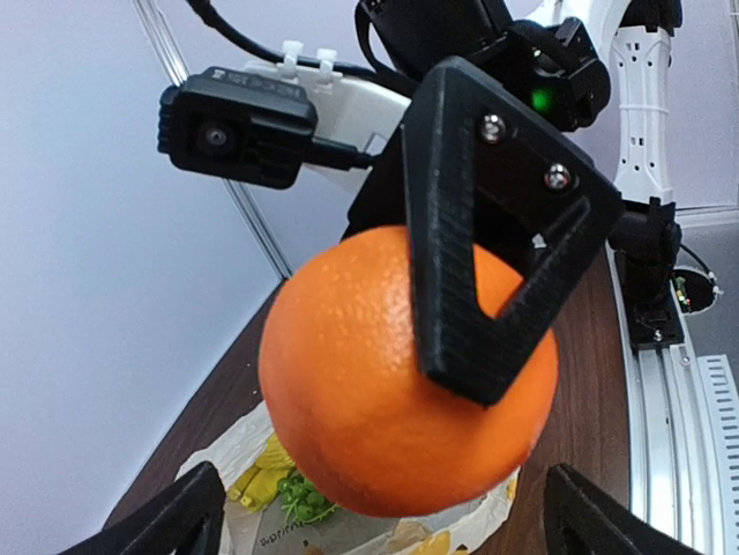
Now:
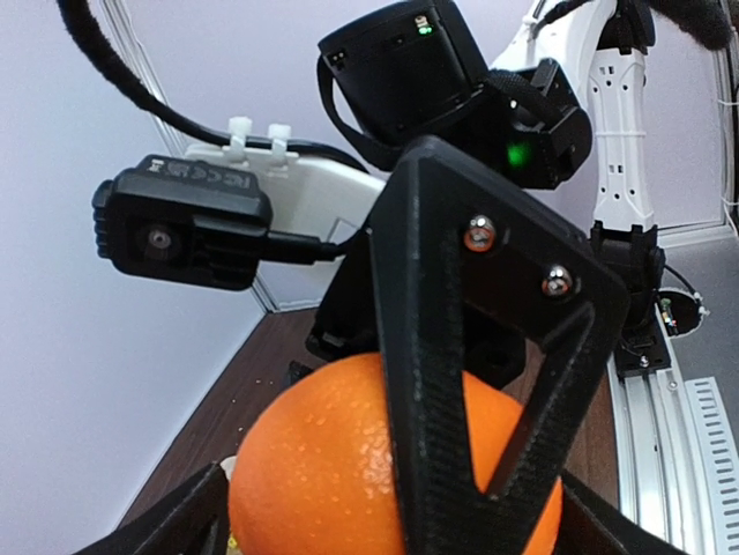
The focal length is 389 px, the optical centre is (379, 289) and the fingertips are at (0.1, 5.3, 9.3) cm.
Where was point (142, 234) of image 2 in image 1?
[201, 131]
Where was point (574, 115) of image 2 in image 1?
[593, 65]
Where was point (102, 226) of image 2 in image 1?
[166, 122]
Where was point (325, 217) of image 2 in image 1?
[362, 131]
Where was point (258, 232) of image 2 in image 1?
[305, 132]
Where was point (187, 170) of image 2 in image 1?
[245, 79]
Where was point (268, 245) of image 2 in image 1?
[311, 149]
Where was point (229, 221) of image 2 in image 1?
[280, 121]
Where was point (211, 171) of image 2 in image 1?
[266, 82]
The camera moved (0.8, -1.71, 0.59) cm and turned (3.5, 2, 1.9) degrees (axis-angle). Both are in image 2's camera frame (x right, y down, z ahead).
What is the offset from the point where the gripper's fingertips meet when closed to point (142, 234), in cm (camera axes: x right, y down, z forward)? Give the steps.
Match in image 1: (201, 131)
Lens distortion: too large to triangulate
Depth ~ 9.5 cm
Right of the camera ~ -6.6 cm
Down from the camera ~ -1.5 cm
Offset = (right, down, depth) - fingertips = (-6.6, -1.5, 9.5) - (0.1, 5.3, 9.3) = (-6.7, -6.8, 0.2) cm
Between the fingers? no
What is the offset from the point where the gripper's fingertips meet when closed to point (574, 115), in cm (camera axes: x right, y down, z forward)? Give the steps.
Match in image 1: (593, 65)
Lens distortion: too large to triangulate
Depth ~ 18.0 cm
Right of the camera ~ 10.7 cm
Down from the camera ~ -9.5 cm
Offset = (right, down, depth) - fingertips = (10.7, -9.5, 18.0) - (0.1, 5.3, 9.3) = (10.6, -14.8, 8.7) cm
Between the fingers? no
